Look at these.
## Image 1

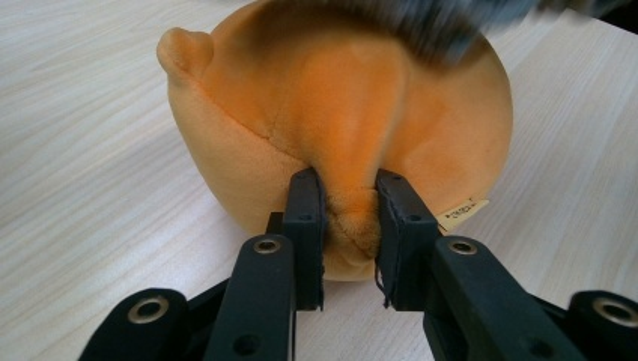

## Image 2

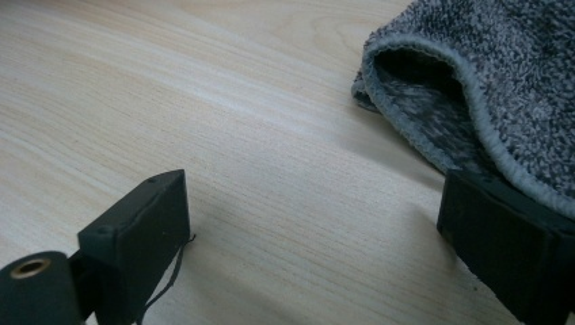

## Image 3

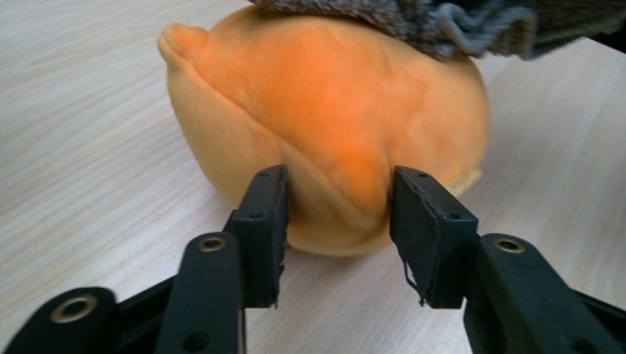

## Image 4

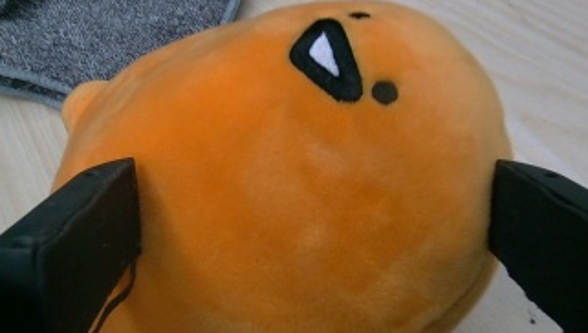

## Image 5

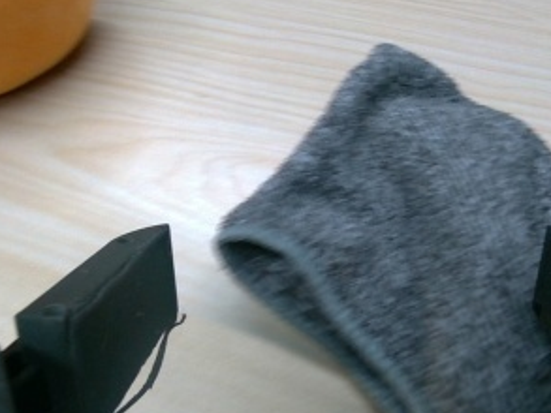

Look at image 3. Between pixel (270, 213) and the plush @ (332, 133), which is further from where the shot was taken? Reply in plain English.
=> Depth comparison of the plush @ (332, 133) and pixel (270, 213): the farther is the plush @ (332, 133).
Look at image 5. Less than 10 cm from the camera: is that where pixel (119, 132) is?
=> No
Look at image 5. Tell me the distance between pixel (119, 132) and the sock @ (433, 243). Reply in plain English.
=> The vector from pixel (119, 132) to the sock @ (433, 243) has a length of 16.4 cm.
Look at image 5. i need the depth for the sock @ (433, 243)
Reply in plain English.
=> As far as I can tell, the sock @ (433, 243) is 12.4 cm from the camera.
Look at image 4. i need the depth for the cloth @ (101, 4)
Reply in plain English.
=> The cloth @ (101, 4) is at a depth of 23.4 cm.
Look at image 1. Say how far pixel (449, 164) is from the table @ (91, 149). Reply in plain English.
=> The direct distance between pixel (449, 164) and the table @ (91, 149) works out to 19.4 cm.
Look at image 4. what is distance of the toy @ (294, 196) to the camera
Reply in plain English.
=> The camera is separated from the toy @ (294, 196) by 8.4 cm.
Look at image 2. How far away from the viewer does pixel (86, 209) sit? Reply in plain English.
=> The distance between the lens and pixel (86, 209) is 10.8 cm.
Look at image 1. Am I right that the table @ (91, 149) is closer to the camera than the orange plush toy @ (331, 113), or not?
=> No
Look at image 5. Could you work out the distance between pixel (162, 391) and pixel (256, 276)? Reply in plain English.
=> A straight line from pixel (162, 391) to pixel (256, 276) would be 5.1 cm long.
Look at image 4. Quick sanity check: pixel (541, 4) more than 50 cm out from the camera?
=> No
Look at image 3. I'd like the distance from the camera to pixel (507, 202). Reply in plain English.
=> Pixel (507, 202) sits 19.8 cm from the camera.
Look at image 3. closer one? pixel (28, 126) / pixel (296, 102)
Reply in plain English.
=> Comparing pixel (28, 126) with pixel (296, 102), the nearer to the camera is pixel (296, 102).
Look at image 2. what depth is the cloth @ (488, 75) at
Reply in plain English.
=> In camera coordinates, the cloth @ (488, 75) has a depth of 9.6 cm.
